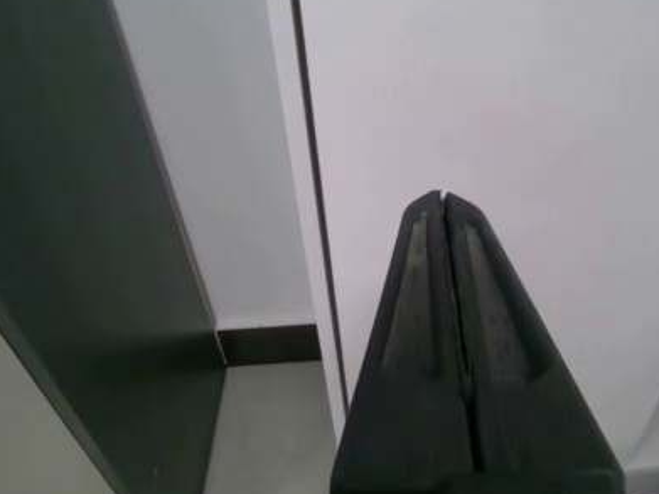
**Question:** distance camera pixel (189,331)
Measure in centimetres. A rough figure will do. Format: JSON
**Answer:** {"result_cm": 65}

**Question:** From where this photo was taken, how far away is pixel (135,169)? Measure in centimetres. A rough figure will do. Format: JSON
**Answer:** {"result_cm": 52}

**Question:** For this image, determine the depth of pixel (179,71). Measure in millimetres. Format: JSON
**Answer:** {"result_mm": 524}

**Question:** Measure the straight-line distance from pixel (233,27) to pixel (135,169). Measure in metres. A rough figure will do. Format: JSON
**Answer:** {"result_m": 0.15}

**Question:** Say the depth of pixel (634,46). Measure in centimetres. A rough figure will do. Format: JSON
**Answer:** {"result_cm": 22}

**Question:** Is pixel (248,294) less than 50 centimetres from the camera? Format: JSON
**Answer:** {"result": false}

